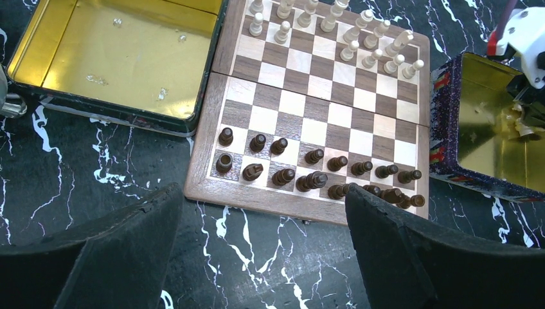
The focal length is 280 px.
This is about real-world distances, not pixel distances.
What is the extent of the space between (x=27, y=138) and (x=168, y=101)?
0.15 metres

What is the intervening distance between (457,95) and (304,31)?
20.6 centimetres

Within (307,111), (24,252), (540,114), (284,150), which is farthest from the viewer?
(540,114)

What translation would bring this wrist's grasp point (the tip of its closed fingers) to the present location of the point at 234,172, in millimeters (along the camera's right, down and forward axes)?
(-32, -2, 148)

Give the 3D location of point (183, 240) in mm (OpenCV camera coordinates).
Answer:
(-89, 88, 295)

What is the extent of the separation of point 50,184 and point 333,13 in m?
0.37

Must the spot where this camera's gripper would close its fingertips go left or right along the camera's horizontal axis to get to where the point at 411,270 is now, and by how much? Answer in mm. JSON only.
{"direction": "right", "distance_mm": 45}

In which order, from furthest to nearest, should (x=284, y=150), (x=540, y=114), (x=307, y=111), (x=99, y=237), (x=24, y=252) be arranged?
(x=540, y=114), (x=307, y=111), (x=284, y=150), (x=99, y=237), (x=24, y=252)

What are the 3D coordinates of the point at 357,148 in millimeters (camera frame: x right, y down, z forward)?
(108, -11, 334)

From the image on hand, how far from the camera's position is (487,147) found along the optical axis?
404mm

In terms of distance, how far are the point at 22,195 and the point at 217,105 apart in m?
0.21

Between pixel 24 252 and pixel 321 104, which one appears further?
pixel 321 104

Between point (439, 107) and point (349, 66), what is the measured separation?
13.1cm

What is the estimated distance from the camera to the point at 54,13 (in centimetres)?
29.2

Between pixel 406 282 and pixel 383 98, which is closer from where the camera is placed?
pixel 406 282

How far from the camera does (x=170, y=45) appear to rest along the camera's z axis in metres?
0.34

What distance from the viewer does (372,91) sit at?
0.36m

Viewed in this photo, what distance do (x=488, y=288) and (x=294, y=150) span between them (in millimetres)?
265

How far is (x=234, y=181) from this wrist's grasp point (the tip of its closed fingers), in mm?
150

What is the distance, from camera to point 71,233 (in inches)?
3.23

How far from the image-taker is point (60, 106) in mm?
283

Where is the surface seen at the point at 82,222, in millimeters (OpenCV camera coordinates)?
(-187, 66, 279)

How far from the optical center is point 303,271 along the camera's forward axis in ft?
1.03

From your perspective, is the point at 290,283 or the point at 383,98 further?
the point at 383,98

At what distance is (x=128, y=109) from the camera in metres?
0.26

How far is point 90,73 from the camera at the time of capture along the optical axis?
309 millimetres

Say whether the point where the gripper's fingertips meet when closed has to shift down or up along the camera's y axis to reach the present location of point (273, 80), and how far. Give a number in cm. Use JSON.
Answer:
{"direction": "up", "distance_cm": 10.8}
